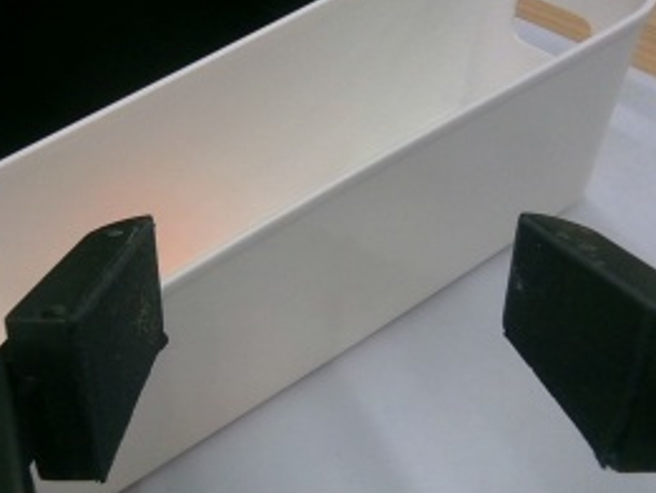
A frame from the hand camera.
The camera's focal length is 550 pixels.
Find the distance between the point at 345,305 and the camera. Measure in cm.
Around 20.0 centimeters.

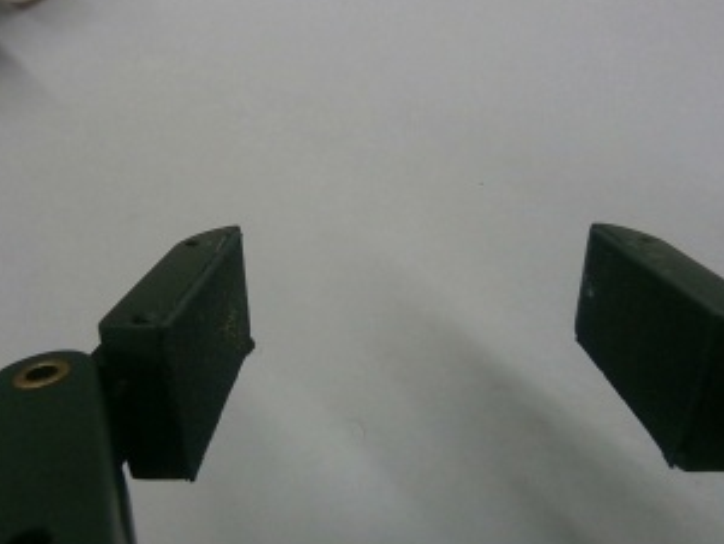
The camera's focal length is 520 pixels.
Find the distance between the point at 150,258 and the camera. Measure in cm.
Around 18.4 centimeters.

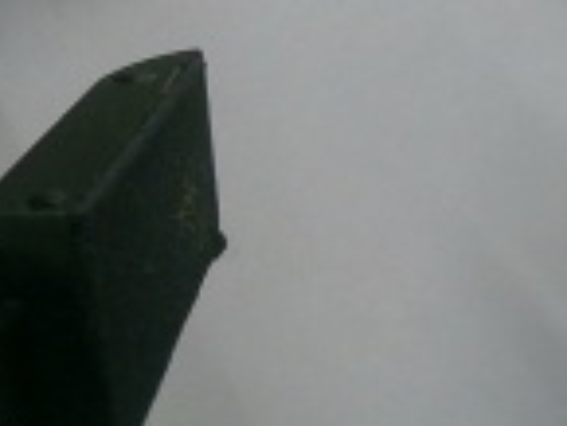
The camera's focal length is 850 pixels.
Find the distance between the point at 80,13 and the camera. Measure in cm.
Around 28.1 centimeters.

